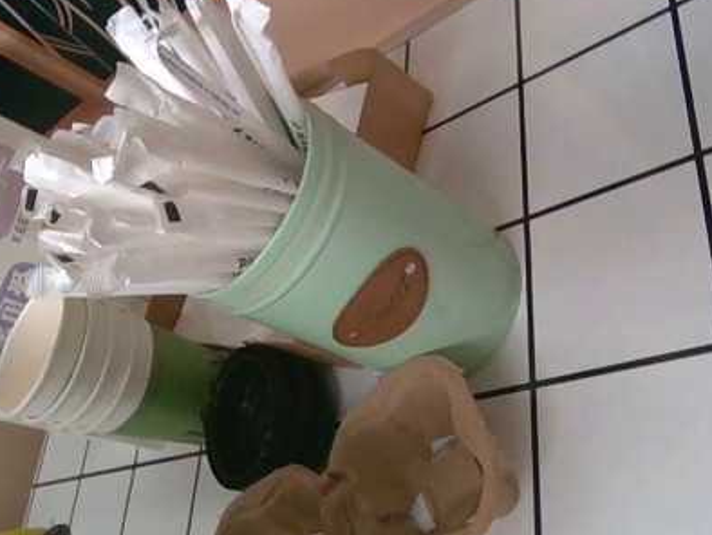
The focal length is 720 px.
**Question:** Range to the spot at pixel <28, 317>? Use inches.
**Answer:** 18.9 inches or so.

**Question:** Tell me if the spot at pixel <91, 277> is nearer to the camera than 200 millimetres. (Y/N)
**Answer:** N

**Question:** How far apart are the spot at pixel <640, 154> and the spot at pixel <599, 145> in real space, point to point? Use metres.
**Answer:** Approximately 0.028 metres.

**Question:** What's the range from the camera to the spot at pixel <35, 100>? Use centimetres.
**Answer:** I'd say 74.0 centimetres.

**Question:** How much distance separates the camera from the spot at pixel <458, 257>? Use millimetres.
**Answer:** I'd say 357 millimetres.

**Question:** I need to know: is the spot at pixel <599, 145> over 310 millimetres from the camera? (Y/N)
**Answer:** Y

